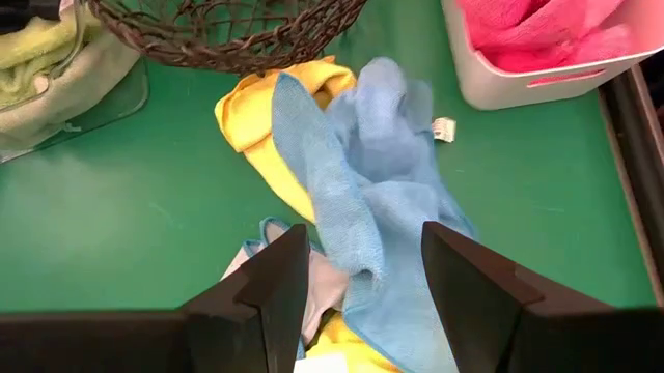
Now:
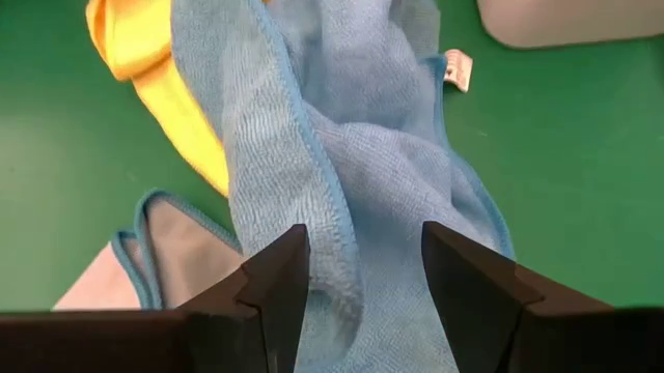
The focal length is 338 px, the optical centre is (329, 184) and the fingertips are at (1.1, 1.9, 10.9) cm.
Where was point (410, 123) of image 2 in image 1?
[415, 170]
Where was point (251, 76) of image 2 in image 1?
[323, 159]
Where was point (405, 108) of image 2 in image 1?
[411, 162]
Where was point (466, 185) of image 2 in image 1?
[447, 207]
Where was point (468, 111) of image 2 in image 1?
[454, 154]
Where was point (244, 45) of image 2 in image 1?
[316, 139]
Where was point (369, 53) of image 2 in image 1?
[386, 138]
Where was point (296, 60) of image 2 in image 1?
[345, 144]
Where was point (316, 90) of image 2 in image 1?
[358, 160]
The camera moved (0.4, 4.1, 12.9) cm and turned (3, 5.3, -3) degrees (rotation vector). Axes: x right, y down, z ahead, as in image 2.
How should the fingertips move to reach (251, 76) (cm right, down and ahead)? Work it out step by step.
Same point in image 1: (323, 159)
Lens distortion: small
Without the rotation = (323, 159) rotated by (-3, -5.3, 3) degrees = (293, 176)
Disparity in y = 176 - 76 = 100 px
Pixels from centre = 176 - 184 = -8 px
Depth = (focal length * move down - pixels from centre * move ahead) / disparity = (338 * 4.1 - (-8) * 12.9) / 100 = (1385.8 - (-103.2)) / 100 = 1489 / 100 = 14.9 cm
Right of the camera = (x - centre x) * depth / focal length = (251 - 329) * 14.9 / 338 = -3.4 cm
Down from the camera = (y - centre y) * depth / focal length = (76 - 184) * 14.9 / 338 = -4.8 cm
Offset = (right, down, depth) - fingertips = (-3.4, -4.8, 14.9) - (1.1, 1.9, 10.9) = (-4.5, -6.7, 4.0) cm
Between the fingers? no
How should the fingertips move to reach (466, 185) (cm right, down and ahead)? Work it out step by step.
Same point in image 1: (447, 207)
Lens distortion: small
Without the rotation = (447, 207) rotated by (-3, -5.3, 3) degrees = (412, 229)
Disparity in x = 412 - 466 = -54 px
Pixels from centre = 412 - 329 = 83 px
Depth = (focal length * move right - pixels from centre * move ahead) / disparity = (338 * 0.4 - 83 * 12.9) / (-54) = (135.2 - 1070.7) / (-54) = -935.5 / (-54) = 17.3 cm
Right of the camera = (x - centre x) * depth / focal length = (466 - 329) * 17.3 / 338 = 7.0 cm
Down from the camera = (y - centre y) * depth / focal length = (185 - 184) * 17.3 / 338 = 0.1 cm
Offset = (right, down, depth) - fingertips = (7.0, 0.1, 17.3) - (1.1, 1.9, 10.9) = (5.9, -1.8, 6.4) cm
Between the fingers? no
